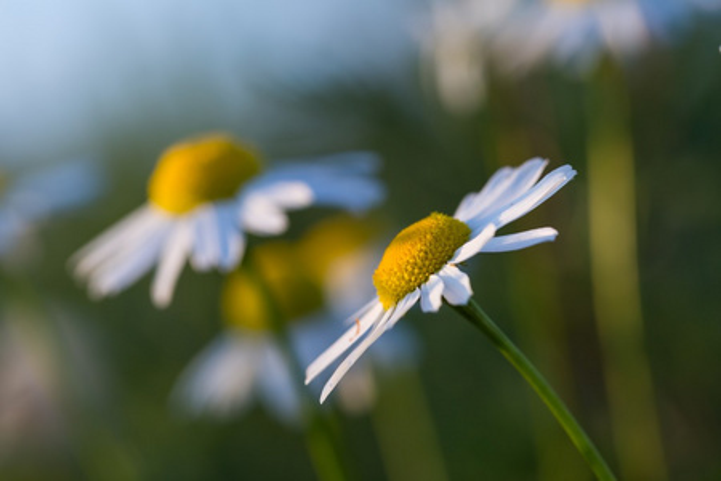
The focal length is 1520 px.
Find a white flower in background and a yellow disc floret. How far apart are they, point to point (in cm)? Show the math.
White flower in background: at (217, 212), depth ~ 11.8 cm
Yellow disc floret: at (201, 173), depth ~ 12.0 cm
Gap across the image ~ 0.3 cm
Depth gap = 12.0 - 11.8 = 0.2 cm
Straight-line distance = sqrt(gap across the image**2 + depth gap**2) = sqrt(0.3**2 + 0.2**2) = 0.4 cm
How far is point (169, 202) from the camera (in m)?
0.122
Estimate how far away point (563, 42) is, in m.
0.135
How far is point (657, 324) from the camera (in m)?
0.153
